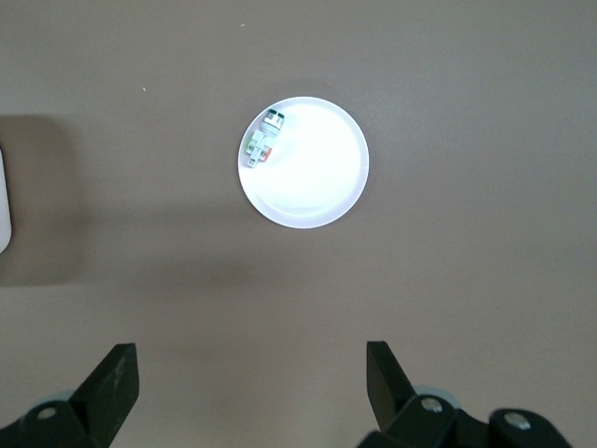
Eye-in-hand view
[request] how far left or right do the fingers have to go to be in line with the plate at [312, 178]
(in cm)
[reply] right by 6.4 cm
[request] Question for the scene: gripper goes 30 cm ahead in its facing direction — is the plate still beyond it? Return a boolean.
[reply] true
[request] Which way, up or down in its own camera frame, should the end effector shift to point directly at the plate?
[reply] up
